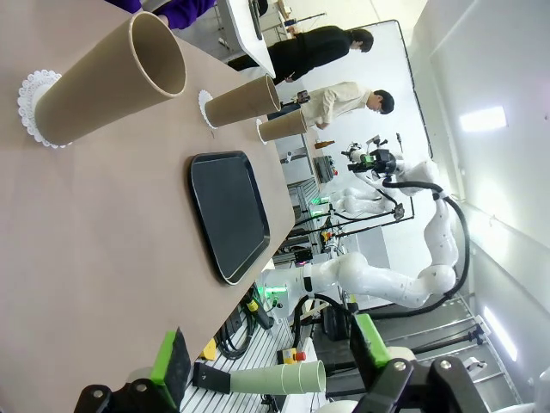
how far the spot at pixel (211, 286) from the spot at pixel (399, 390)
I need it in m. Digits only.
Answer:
0.498
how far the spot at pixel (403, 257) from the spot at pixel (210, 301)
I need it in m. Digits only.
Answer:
3.442
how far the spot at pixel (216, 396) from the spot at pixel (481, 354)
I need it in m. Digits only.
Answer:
3.701
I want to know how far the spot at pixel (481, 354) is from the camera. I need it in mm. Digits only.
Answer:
2889
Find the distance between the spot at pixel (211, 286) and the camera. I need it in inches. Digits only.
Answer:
21.5
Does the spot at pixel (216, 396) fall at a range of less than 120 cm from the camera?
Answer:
yes
